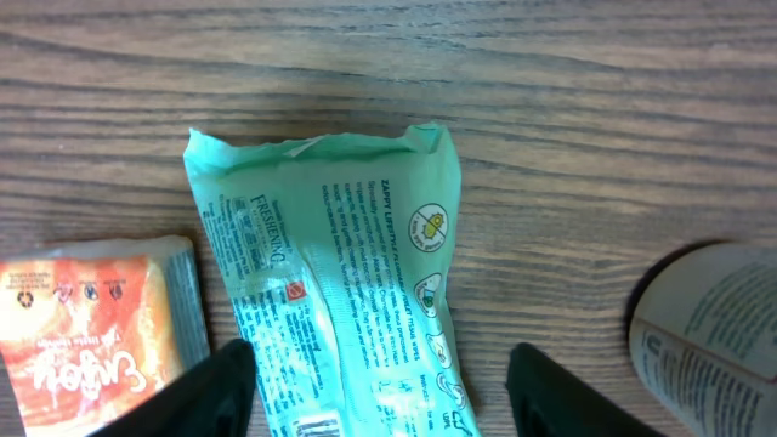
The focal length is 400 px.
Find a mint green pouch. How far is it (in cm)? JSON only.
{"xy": [328, 208], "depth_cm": 10.3}
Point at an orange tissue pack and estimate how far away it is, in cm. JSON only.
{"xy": [103, 338], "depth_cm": 11.2}
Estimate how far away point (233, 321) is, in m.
0.141
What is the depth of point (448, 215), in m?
0.105
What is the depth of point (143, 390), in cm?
11.6
